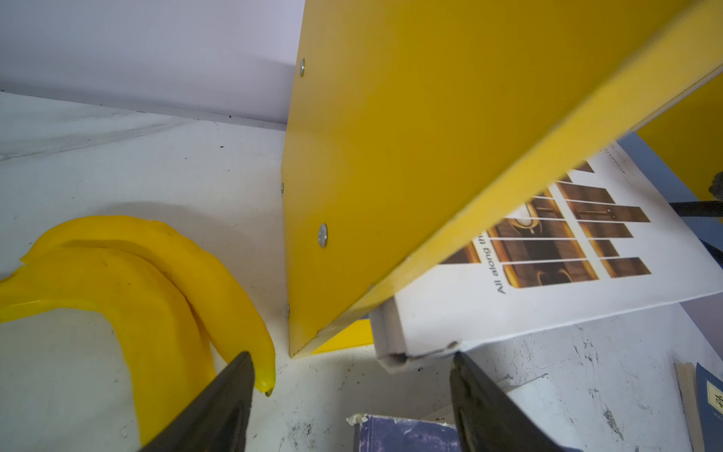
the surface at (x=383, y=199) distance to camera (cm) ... 6.8
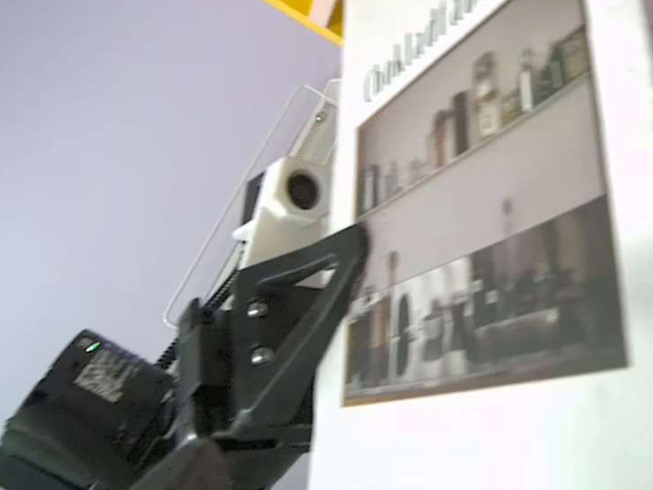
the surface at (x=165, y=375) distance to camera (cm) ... 36.9
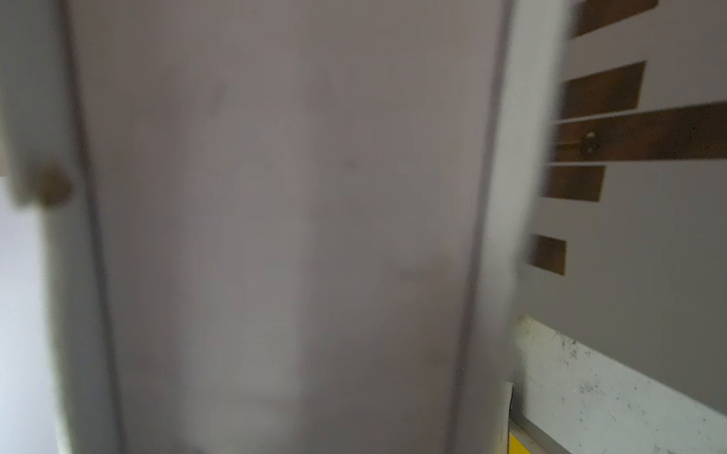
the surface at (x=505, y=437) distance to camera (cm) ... 41.4
